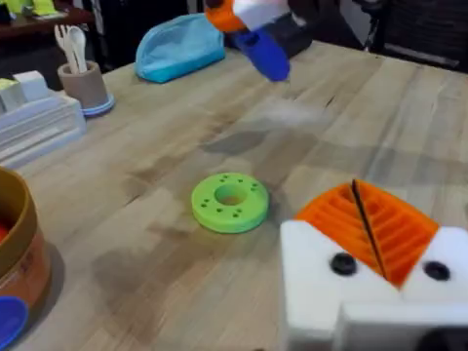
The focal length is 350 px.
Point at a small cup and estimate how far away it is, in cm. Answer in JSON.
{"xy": [83, 84], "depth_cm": 53.3}
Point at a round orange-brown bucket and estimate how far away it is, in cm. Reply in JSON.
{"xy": [9, 274], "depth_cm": 24.4}
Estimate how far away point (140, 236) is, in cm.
37.3
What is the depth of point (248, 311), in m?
0.313
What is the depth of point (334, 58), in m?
0.856
